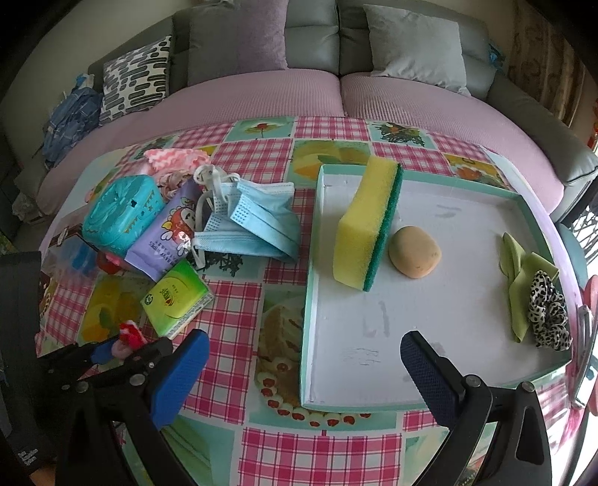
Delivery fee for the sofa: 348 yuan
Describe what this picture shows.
A robot gripper's view of a table with a colorful checked and fruit-patterned cloth, holding a shallow tray and a cluster of small household items, with a sofa and cushions behind it.
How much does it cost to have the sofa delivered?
Delivery of the sofa costs 348 yuan.
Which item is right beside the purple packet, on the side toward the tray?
A pile of blue face masks is right beside the purple packet.
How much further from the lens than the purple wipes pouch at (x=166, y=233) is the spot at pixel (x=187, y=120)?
25.7 cm
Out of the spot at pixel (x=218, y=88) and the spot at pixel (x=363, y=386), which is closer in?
The spot at pixel (x=363, y=386)
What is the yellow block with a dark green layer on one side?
It is a kitchen sponge with a scouring side.
